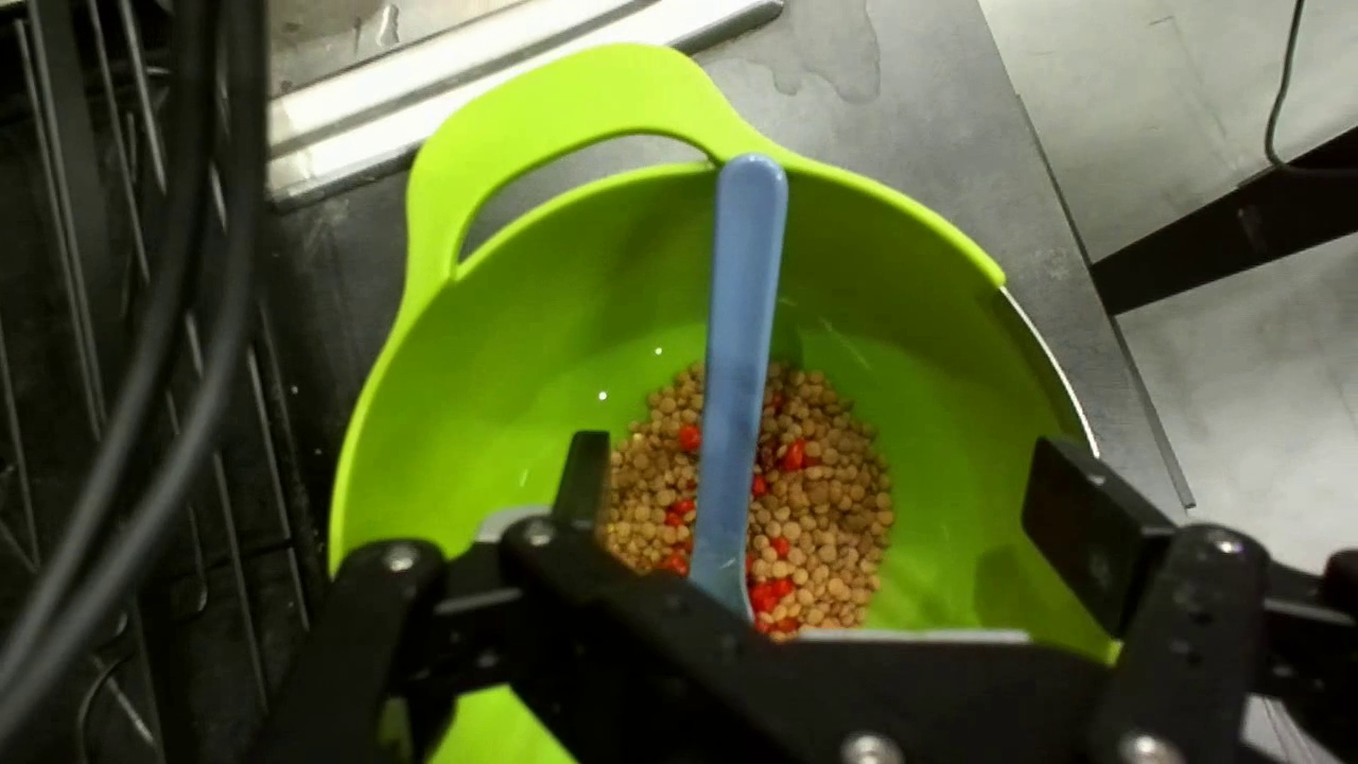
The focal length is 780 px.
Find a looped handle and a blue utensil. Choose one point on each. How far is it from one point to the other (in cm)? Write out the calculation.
Looped handle: at (574, 99), depth ≈ 20.3 cm
Blue utensil: at (743, 309), depth ≈ 20.1 cm
Gap in the image plane ≈ 7.0 cm
Depth gap = 20.3 - 20.1 = 0.2 cm
Straight-line distance = sqrt(gap in the image plane^2 + depth gap^2) = sqrt(7.0^2 + 0.2^2) = 7.0 cm
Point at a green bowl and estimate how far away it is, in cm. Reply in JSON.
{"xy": [500, 361], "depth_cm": 23.5}
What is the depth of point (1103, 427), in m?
0.260
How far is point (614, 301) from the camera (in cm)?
24.5
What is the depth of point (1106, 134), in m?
1.153
